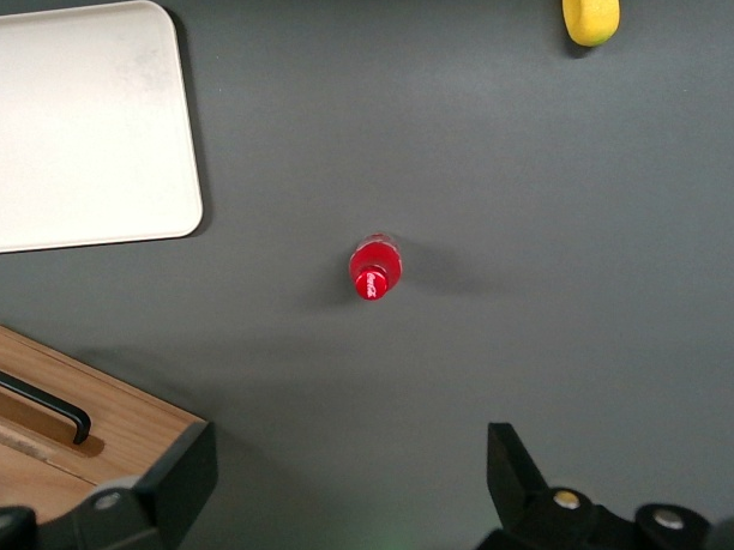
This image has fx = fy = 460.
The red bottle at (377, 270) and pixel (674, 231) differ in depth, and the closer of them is the red bottle at (377, 270).
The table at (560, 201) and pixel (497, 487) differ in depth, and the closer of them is pixel (497, 487).
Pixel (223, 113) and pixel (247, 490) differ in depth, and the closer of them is pixel (223, 113).
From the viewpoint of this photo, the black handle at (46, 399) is 504 mm away.
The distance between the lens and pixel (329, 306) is 591 mm.
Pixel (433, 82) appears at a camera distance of 534 mm.
